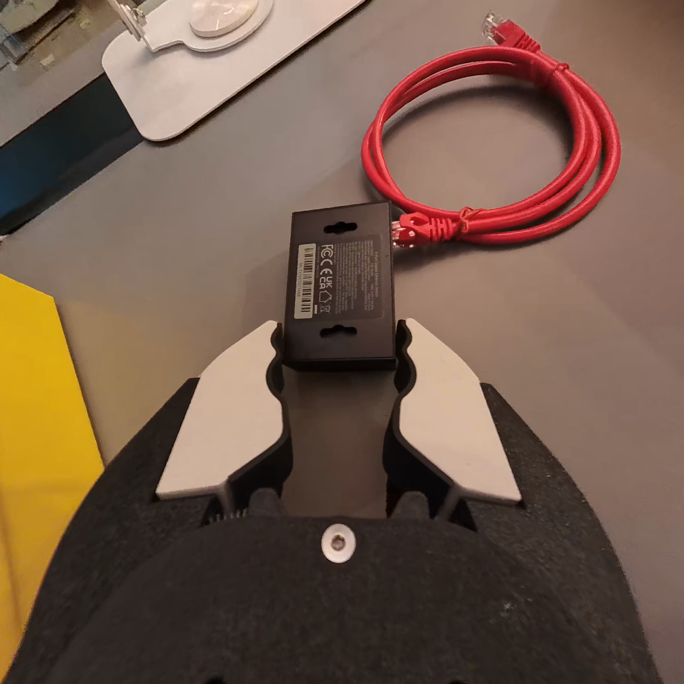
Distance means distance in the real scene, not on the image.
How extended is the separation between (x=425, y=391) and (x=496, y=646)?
0.181 ft

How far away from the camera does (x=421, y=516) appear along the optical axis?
0.057 m

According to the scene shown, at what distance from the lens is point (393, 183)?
16.0cm

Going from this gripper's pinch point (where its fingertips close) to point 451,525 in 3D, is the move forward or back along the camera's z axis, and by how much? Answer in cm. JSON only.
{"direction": "back", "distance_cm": 9.2}

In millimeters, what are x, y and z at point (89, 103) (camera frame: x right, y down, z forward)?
(-228, -216, 259)

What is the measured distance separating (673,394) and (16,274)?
0.406 meters

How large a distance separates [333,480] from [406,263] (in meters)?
0.119

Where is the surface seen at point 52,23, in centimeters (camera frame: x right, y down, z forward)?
(-188.6, -207.7, 187.2)

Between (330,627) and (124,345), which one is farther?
(124,345)

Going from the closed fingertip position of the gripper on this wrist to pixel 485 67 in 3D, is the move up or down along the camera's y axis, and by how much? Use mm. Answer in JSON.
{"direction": "up", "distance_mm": 153}

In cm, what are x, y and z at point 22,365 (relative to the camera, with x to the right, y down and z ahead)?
(-17.3, 1.3, 15.6)

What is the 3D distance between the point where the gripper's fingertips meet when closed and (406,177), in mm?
103

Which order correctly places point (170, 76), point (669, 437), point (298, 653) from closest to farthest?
point (298, 653) < point (669, 437) < point (170, 76)

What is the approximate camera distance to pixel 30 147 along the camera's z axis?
259 mm

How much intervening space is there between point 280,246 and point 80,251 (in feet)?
0.521

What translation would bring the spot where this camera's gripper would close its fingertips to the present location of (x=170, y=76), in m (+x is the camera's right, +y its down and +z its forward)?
(-0.142, -0.213, 0.095)

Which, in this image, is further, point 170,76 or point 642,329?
point 170,76

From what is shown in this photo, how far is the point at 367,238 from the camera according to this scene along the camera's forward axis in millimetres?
139

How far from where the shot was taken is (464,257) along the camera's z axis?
0.502 feet

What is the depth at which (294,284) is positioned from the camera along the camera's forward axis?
139 millimetres

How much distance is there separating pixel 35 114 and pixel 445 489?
0.453 m

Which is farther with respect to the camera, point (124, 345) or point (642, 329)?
point (124, 345)

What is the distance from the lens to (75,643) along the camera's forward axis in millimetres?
39

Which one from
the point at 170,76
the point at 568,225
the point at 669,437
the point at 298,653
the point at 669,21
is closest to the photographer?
the point at 298,653

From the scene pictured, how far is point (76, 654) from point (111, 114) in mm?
357

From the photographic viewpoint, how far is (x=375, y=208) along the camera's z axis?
0.143 m

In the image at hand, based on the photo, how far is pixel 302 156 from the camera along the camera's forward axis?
0.634 ft
